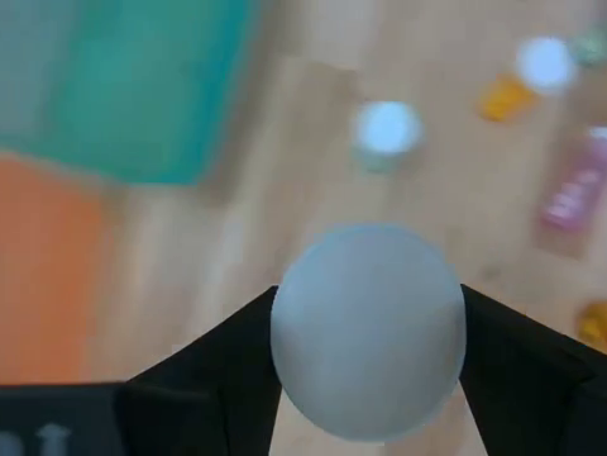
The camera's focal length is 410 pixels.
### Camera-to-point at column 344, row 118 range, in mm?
264 mm

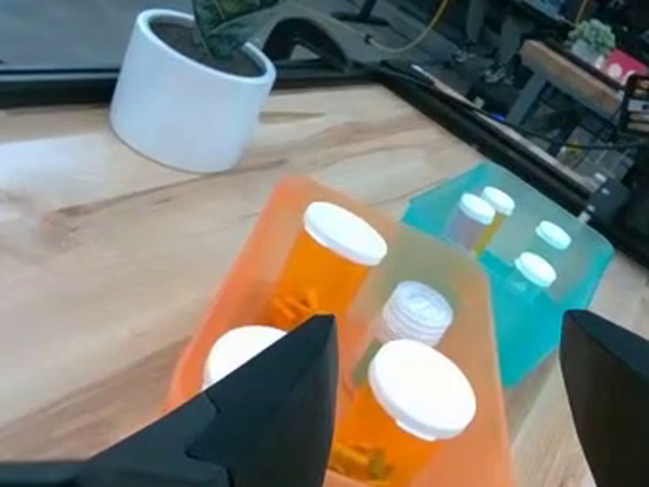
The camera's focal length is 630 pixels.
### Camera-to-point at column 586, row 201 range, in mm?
726 mm

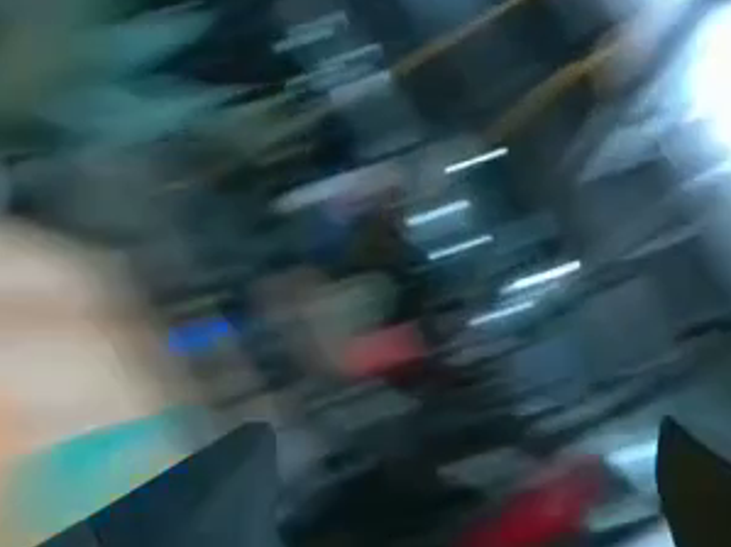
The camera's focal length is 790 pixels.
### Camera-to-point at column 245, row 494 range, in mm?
88 mm

